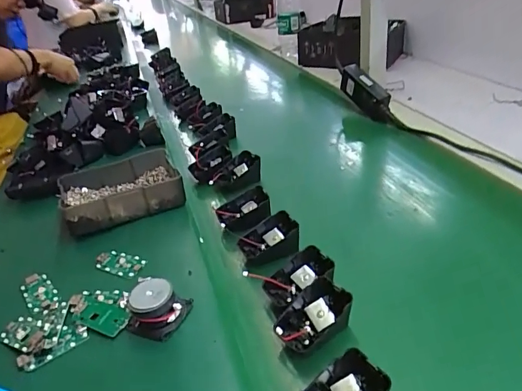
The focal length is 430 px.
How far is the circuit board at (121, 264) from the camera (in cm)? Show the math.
Endpoints: (96, 258), (141, 269)
Real span ≈ 5.6 cm
Apparent span = √((141 − 96)² + (269 − 258)²) = 46 px
Depth = focal length × real span / apparent span = 430 × 5.6 / 46 = 52.3 cm
